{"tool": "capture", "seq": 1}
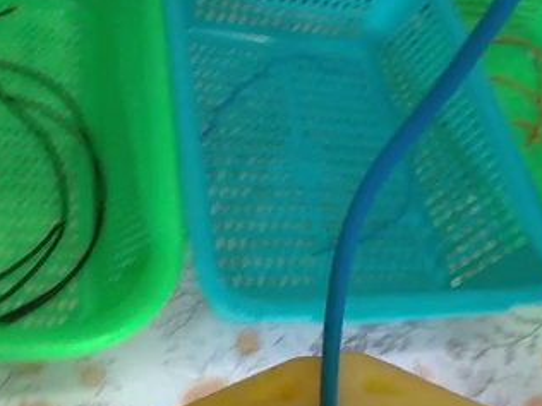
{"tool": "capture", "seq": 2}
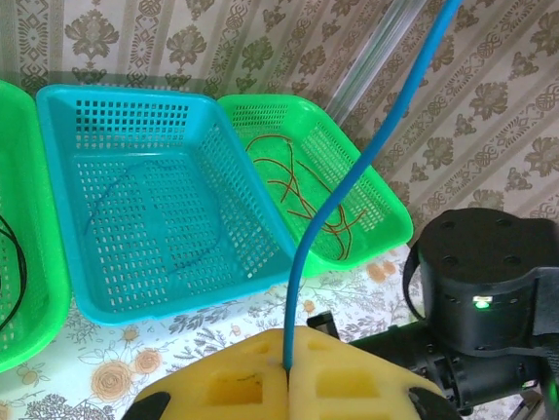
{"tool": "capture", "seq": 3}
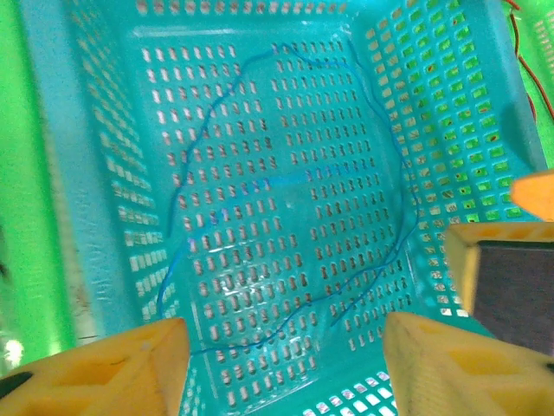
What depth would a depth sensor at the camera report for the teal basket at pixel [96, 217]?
124 mm

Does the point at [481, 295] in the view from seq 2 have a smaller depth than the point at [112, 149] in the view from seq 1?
yes

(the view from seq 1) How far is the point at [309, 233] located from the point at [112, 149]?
162 mm

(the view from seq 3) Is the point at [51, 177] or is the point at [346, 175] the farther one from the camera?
the point at [346, 175]

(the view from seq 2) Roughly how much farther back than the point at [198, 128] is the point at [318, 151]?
154 mm

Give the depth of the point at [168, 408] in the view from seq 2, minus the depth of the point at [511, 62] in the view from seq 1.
-679 mm

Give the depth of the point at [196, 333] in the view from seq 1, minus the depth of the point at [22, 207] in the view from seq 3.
348 mm

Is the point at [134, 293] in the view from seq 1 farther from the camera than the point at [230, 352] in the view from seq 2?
yes

